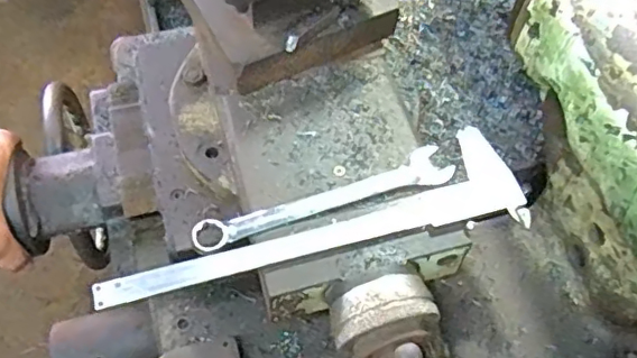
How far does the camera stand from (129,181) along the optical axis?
55.0cm

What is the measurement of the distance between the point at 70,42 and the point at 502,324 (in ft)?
5.78

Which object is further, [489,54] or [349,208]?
[489,54]

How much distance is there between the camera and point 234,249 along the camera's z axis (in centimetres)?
40.4

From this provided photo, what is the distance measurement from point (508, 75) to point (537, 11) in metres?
0.16

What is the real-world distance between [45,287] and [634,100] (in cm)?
137.4

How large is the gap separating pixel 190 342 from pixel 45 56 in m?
1.65

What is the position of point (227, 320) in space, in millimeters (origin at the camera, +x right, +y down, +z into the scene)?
(-74, 114, 512)

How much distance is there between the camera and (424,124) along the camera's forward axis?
544mm

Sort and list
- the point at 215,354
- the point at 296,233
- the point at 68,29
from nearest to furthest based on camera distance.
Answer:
the point at 296,233 < the point at 215,354 < the point at 68,29

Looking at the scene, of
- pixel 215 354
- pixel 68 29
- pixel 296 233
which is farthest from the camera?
pixel 68 29

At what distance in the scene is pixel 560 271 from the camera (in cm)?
49.6

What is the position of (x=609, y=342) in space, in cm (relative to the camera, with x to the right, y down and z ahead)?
(21.6, 12.2, 46.7)

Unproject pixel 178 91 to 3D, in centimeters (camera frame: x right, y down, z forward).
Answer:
(-12.0, -7.5, 54.1)

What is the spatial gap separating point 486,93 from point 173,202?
0.29 metres

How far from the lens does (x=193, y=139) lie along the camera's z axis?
1.703 feet

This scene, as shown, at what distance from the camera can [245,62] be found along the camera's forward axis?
45.0 centimetres

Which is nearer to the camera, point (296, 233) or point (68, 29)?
point (296, 233)

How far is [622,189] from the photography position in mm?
382

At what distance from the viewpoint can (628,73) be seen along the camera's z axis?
368mm

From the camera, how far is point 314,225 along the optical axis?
42.0 cm

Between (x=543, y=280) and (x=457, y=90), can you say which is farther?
(x=457, y=90)

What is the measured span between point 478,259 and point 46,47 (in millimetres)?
1734
